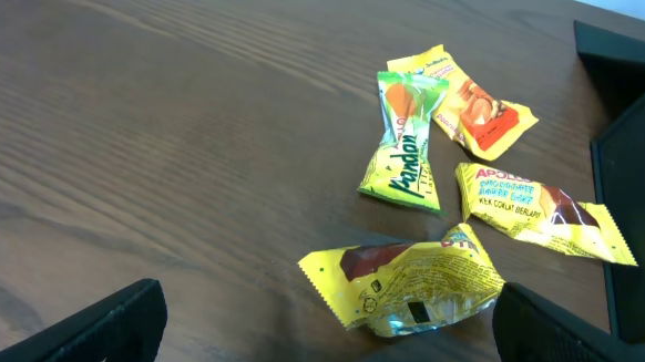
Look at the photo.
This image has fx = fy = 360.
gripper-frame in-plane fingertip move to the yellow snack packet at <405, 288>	right: 4.0 cm and down: 6.0 cm
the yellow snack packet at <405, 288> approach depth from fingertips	6.7 cm
